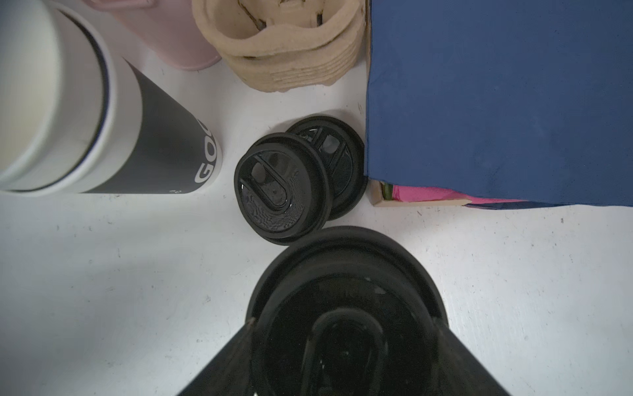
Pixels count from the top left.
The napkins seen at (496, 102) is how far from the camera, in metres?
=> 0.146 m
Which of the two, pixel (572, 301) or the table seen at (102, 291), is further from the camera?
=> the table seen at (102, 291)
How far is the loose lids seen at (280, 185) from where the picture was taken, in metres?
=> 0.180 m
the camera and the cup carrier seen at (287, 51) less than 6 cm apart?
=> nope
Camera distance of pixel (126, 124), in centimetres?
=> 10.5 cm
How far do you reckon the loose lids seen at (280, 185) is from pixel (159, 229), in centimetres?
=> 13.7 cm
